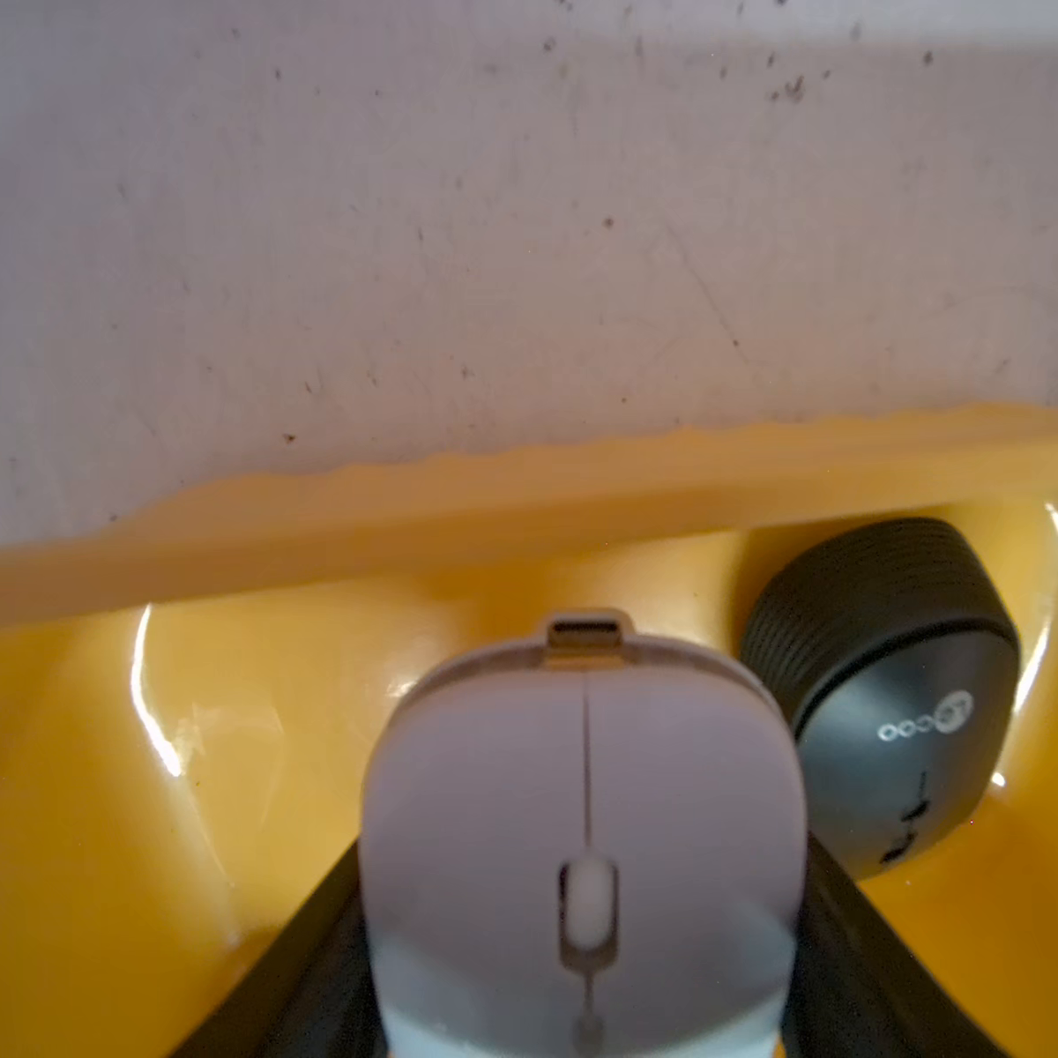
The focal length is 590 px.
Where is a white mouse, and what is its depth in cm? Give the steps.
Position in the image: (583, 843)
Edge pixels: (361, 836), (805, 836)
Apparent span = 805 − 361 = 444 px
Real span ≈ 5.4 cm
Distance = focal length × real span / apparent span = 590 × 5.4 / 444 = 7.2 cm
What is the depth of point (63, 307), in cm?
9.8
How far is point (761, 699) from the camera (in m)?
0.077
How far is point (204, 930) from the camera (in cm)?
14.0
